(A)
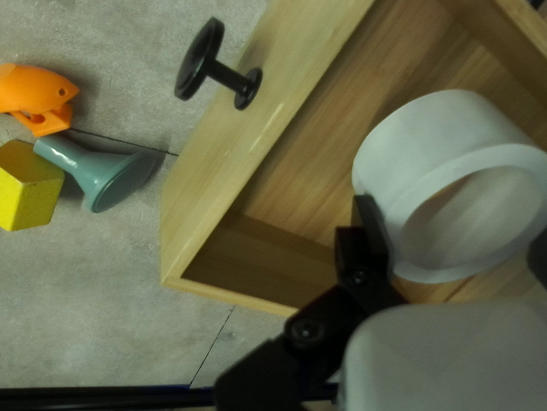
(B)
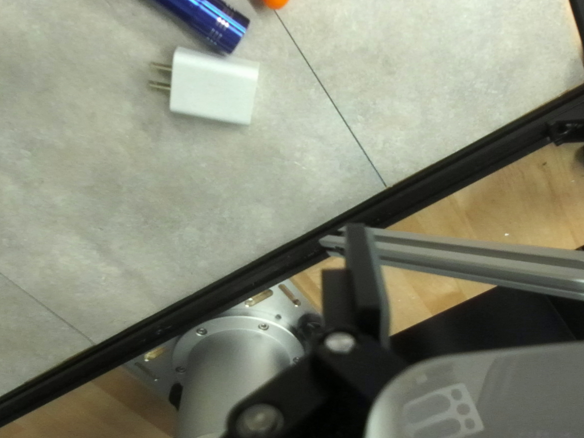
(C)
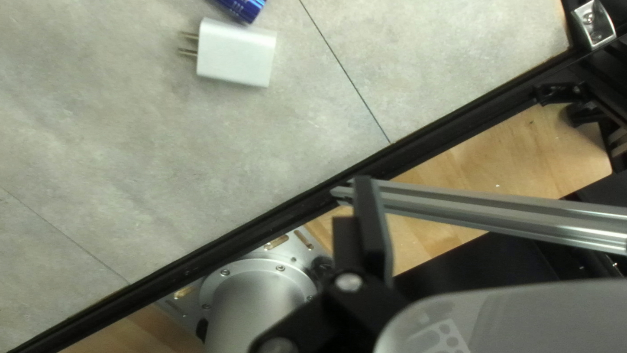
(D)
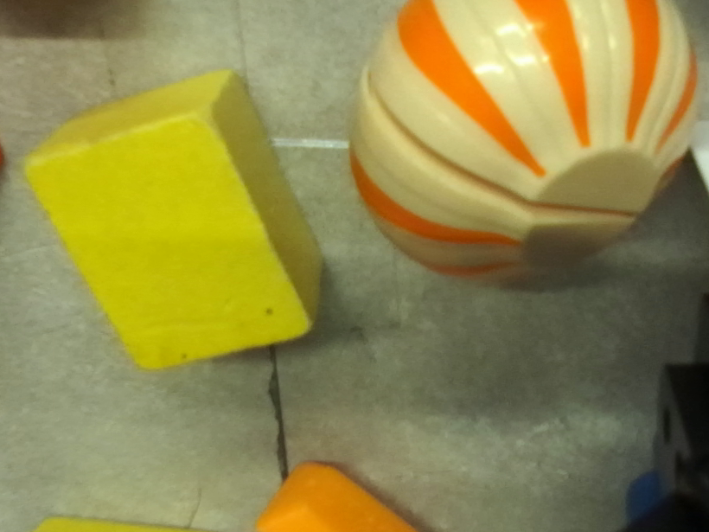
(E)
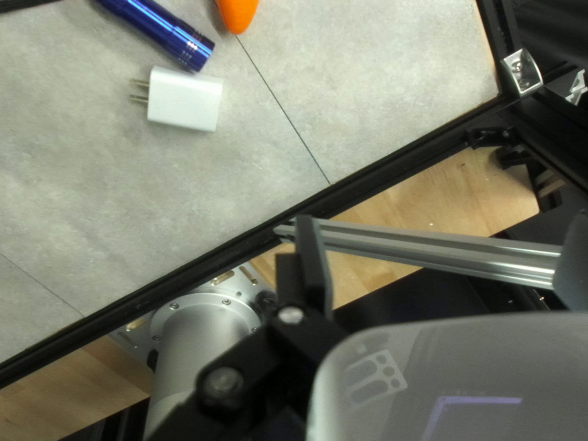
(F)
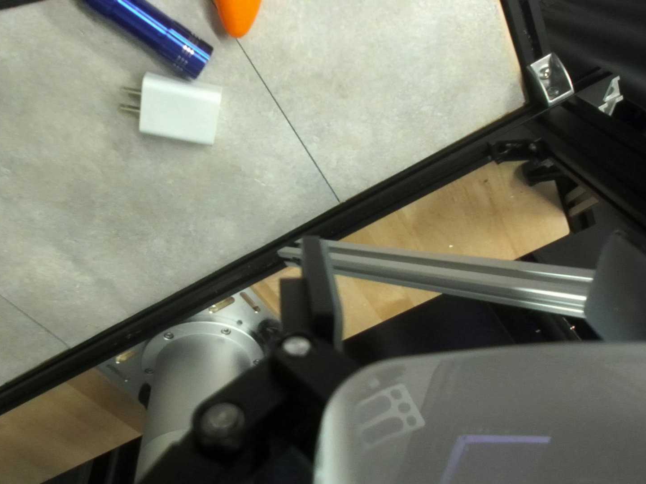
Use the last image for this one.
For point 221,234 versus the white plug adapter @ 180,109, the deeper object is point 221,234.
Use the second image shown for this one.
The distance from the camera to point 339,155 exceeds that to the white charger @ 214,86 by 5.5 cm.
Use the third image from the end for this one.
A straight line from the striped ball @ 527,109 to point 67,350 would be 12.8 cm long.
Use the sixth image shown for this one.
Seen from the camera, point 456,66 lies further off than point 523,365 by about 27.4 cm.
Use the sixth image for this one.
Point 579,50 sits 36.6 cm from the camera.
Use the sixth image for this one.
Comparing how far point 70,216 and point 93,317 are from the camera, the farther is point 93,317.
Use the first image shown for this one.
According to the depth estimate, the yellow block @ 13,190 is 24.2 cm from the camera.
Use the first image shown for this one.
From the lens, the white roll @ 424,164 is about 13.1 cm away.
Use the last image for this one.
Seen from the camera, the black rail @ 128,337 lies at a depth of 44.3 cm.
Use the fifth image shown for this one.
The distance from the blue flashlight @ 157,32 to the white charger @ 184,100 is 4.8 cm.
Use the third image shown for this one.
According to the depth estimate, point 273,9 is 33.9 cm from the camera.
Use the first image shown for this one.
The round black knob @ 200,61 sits 13.4 cm from the camera.
